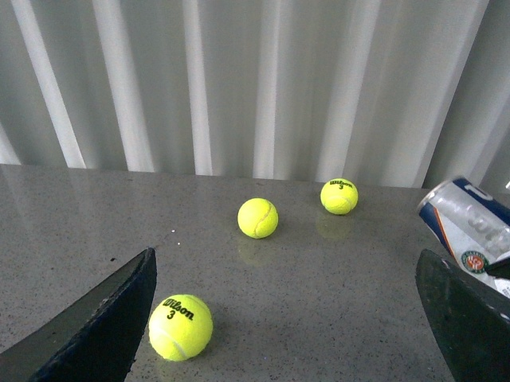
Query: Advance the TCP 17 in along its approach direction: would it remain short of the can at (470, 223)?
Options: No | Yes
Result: No
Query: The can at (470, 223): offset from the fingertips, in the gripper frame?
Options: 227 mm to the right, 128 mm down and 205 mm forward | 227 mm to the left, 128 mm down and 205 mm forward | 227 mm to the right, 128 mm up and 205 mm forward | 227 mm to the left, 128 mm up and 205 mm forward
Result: 227 mm to the right, 128 mm down and 205 mm forward
